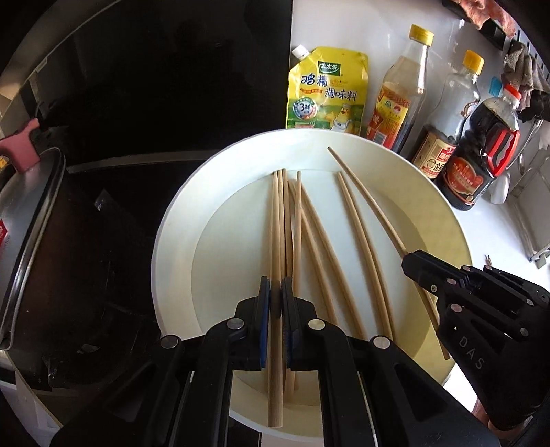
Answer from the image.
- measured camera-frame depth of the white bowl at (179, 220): 16.7 cm
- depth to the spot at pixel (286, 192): 23.6 cm
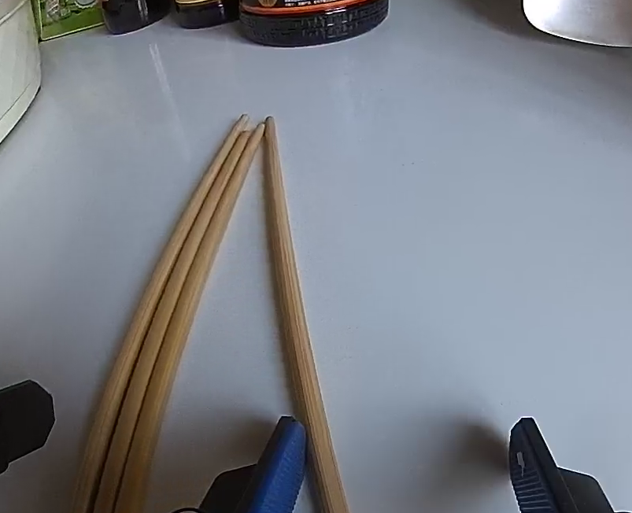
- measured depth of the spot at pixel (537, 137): 20.3 cm
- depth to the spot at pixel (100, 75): 32.2 cm
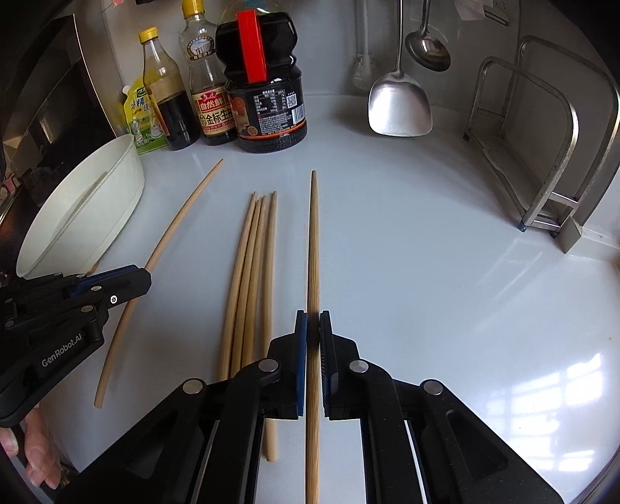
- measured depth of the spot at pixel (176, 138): 32.6 cm
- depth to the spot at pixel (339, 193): 23.8 cm
